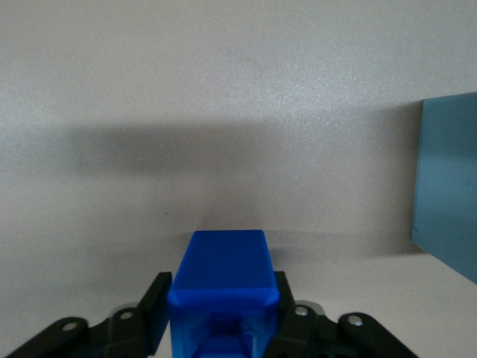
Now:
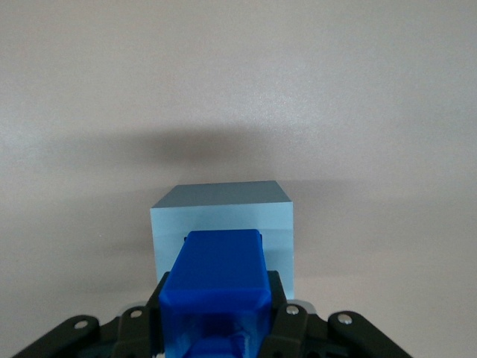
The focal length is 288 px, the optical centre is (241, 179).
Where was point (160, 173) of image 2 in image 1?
[402, 87]
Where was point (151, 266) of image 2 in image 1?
[366, 230]
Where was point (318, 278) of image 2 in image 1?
out of view
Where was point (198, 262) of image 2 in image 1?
moved
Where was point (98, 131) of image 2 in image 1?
[318, 16]
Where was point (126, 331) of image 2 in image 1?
on the gripper
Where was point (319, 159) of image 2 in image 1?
out of view
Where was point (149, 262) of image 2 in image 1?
[364, 224]
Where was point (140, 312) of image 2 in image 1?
on the gripper
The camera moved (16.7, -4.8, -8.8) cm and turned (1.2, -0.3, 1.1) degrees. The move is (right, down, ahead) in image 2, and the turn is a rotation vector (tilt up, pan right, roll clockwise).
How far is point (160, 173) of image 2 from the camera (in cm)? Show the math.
In image 1: (402, 87)
Lens distortion: small
Corrected for the turn = (402, 87) rotated by (-1.2, 0.3, -1.1) degrees = (401, 90)
Parallax in x = 401 − 160 = 241 px
Pixels from centre = 401 − 241 = 160 px
Depth = (focal length × move right − pixels from centre × move ahead) ÷ parallax = (288 × 16.7 − 160 × (-8.8)) ÷ 241 = (4809.6 − (-1408)) ÷ 241 = 6217.6 ÷ 241 = 25.8 cm
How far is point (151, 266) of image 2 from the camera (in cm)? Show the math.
In image 1: (366, 230)
Lens distortion: small
Corrected for the turn = (366, 230) rotated by (-1.2, 0.3, -1.1) degrees = (369, 234)
Parallax in x = 369 − 151 = 218 px
Pixels from centre = 369 − 241 = 128 px
Depth = (focal length × move right − pixels from centre × move ahead) ÷ parallax = (288 × 16.7 − 128 × (-8.8)) ÷ 218 = (4809.6 − (-1126.4)) ÷ 218 = 5936 ÷ 218 = 27.2 cm
